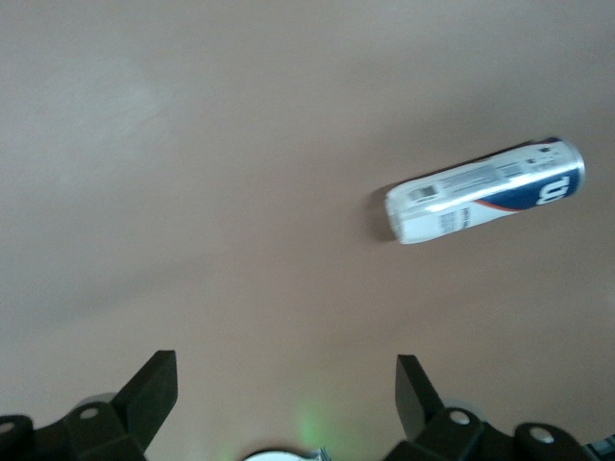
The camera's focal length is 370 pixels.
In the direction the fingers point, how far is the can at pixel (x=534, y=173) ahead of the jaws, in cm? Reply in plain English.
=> Along where the gripper points, the separation between its tips and the can at pixel (x=534, y=173) is 26.3 centimetres.
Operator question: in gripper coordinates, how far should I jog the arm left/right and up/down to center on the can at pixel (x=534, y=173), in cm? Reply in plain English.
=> Aligning the claw with the can at pixel (x=534, y=173) in the gripper's own frame takes 26.2 centimetres right and 10.9 centimetres up.
